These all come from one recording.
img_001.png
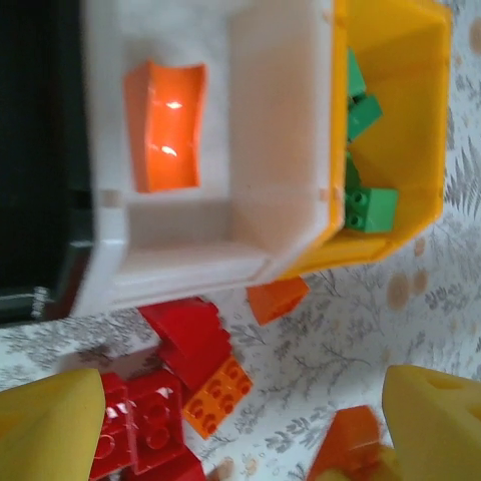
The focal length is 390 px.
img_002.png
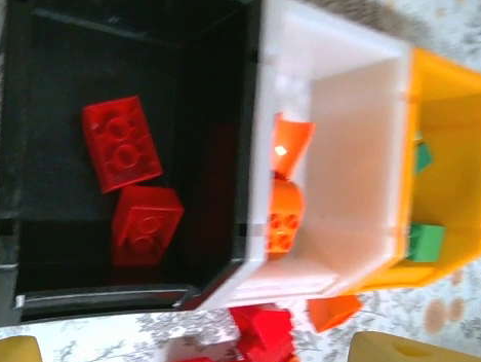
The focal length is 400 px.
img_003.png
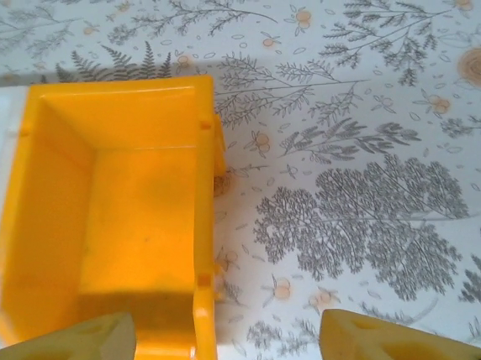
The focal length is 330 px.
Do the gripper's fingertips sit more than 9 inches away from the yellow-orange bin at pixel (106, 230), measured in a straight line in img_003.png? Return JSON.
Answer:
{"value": false}
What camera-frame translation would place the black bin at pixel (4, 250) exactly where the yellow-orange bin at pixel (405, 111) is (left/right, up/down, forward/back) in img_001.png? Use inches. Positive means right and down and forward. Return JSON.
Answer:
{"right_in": 9.2, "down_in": -3.9, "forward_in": 3.7}
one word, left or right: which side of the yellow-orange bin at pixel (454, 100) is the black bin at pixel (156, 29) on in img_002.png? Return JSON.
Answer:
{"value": "left"}
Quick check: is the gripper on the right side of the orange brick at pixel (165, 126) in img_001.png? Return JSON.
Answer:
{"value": true}
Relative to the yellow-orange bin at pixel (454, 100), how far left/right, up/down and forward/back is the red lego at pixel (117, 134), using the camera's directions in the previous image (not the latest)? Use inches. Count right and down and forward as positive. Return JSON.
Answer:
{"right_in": -10.3, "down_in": 1.8, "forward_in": -4.0}
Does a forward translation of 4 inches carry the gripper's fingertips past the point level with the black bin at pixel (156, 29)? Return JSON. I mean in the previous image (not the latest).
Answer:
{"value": false}
